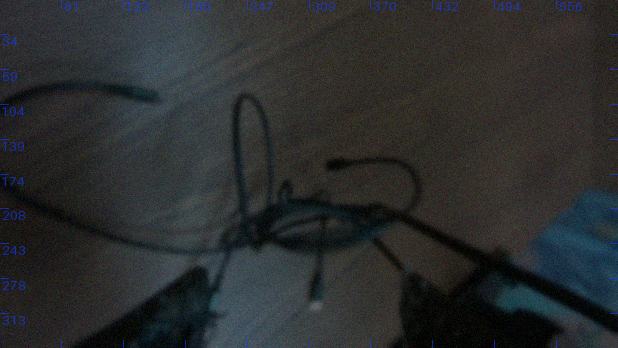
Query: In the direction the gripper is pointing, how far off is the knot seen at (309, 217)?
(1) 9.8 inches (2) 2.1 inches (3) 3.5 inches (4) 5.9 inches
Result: 1
